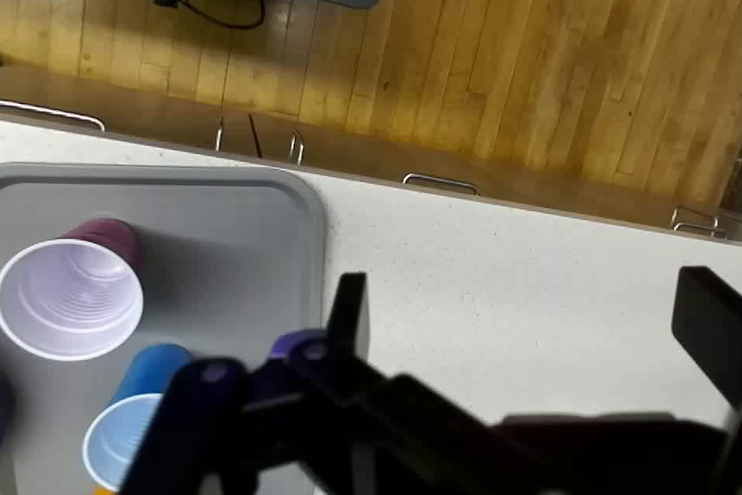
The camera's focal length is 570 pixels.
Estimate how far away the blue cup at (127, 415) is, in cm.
48.1
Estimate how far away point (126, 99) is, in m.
1.004
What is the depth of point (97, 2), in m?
1.177
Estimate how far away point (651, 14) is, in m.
1.562
